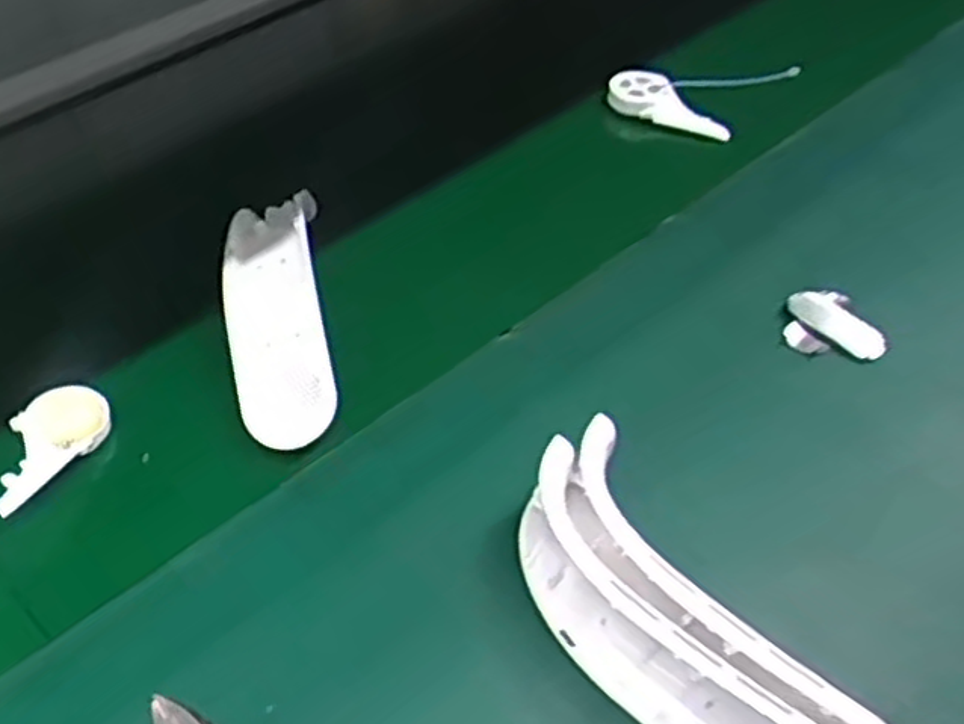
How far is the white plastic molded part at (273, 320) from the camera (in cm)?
53.7
